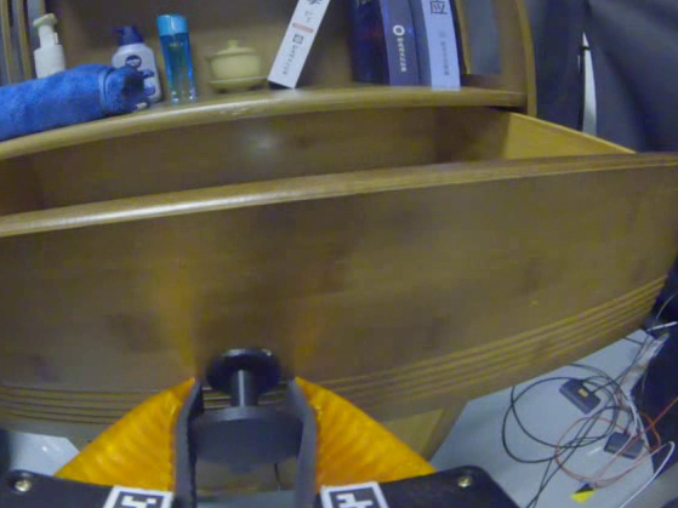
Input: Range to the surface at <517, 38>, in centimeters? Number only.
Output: 27.5
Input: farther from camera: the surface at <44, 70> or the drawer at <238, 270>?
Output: surface at <44, 70>
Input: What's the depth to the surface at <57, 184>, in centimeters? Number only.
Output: 34.8
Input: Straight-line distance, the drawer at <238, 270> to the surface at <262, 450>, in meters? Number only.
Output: 0.064
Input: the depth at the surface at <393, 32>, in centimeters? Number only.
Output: 35.8
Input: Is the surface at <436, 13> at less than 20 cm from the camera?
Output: no
